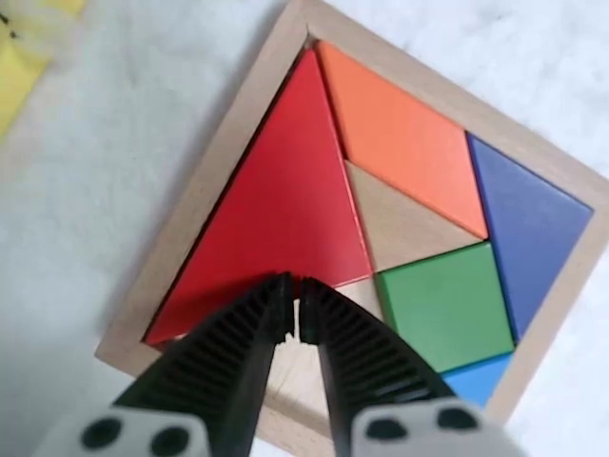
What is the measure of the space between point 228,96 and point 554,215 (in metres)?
0.104

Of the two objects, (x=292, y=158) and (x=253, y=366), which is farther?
(x=292, y=158)

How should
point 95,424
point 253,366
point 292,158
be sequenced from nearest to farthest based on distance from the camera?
point 95,424 → point 253,366 → point 292,158

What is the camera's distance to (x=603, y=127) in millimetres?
138

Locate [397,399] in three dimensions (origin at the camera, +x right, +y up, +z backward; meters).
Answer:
(0.018, -0.033, -0.081)

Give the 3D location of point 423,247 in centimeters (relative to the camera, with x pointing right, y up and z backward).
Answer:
(3.7, -0.8, -12.8)

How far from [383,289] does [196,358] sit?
61 mm

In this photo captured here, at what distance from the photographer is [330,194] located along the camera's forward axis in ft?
0.410

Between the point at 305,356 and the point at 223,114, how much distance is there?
0.078 metres

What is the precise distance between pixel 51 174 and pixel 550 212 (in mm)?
149

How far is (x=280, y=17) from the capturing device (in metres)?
0.122

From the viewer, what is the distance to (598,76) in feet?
0.450

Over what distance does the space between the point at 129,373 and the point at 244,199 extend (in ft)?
0.200

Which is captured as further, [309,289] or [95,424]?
[309,289]

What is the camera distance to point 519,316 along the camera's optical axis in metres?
0.132

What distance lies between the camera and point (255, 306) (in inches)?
4.34

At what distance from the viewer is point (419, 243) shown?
0.419ft

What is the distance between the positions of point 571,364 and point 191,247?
12.8 centimetres

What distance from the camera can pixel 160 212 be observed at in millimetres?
130

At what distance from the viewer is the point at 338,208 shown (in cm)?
12.5

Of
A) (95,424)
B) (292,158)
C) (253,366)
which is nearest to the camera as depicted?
(95,424)

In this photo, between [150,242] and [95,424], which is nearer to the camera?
[95,424]

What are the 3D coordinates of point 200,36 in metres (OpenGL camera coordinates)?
(-0.029, 0.054, -0.127)
